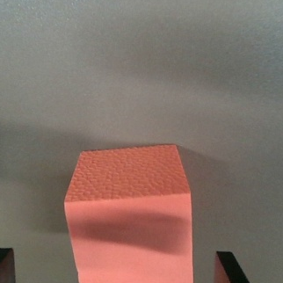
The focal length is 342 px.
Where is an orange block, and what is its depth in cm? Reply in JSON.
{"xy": [129, 223], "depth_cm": 16.4}
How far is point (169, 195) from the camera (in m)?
0.159
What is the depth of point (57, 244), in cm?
24.0
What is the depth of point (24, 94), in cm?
20.3
